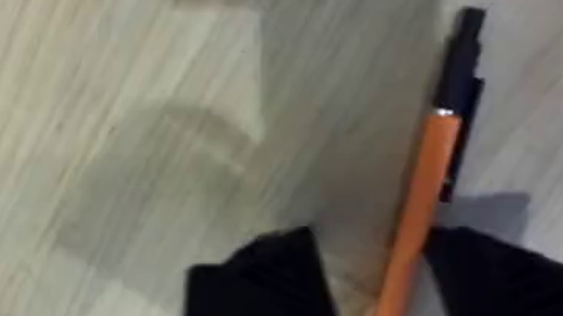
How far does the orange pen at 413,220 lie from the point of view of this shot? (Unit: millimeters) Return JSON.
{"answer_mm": 202}
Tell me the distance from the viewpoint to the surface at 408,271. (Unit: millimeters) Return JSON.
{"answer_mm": 206}
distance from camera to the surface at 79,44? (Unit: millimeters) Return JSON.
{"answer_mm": 183}
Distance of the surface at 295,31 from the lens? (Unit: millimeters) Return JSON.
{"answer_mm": 189}
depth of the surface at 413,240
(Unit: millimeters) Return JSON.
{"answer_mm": 203}
